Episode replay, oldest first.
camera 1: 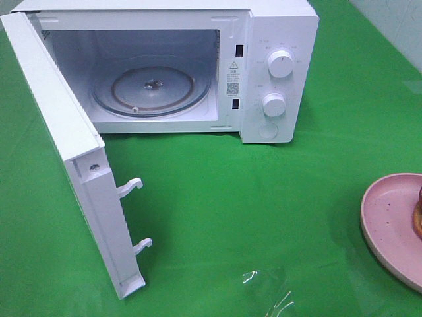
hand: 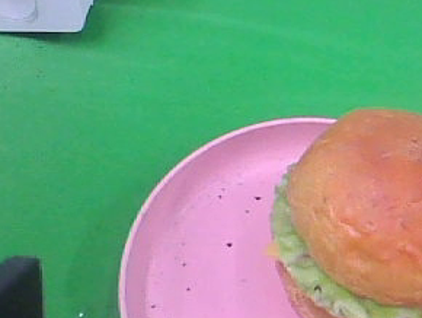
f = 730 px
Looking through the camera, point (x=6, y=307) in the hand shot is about 10.9 centimetres away.
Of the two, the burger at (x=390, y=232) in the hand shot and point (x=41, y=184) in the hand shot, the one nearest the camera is the burger at (x=390, y=232) in the hand shot.
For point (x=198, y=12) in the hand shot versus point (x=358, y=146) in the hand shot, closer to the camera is point (x=358, y=146) in the hand shot.
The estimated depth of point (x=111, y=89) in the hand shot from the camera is 51.2 centimetres.
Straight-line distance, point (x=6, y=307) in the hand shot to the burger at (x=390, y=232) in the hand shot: 23.0 centimetres.
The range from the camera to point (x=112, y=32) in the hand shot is 55.2 centimetres.
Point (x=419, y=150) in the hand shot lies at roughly 32.3 centimetres from the camera.
